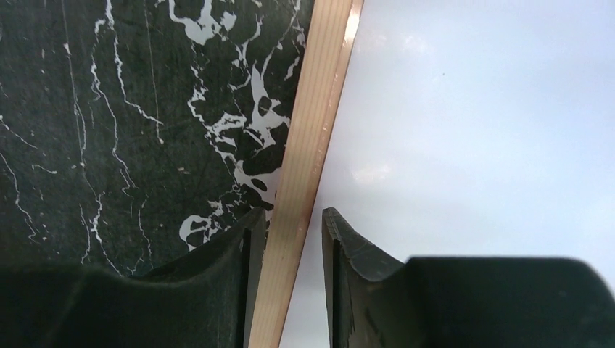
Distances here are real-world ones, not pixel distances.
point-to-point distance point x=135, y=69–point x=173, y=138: 4 centimeters.
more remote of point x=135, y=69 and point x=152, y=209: Point x=152, y=209.
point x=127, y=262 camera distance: 19 centimeters.
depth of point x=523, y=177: 17 centimeters.
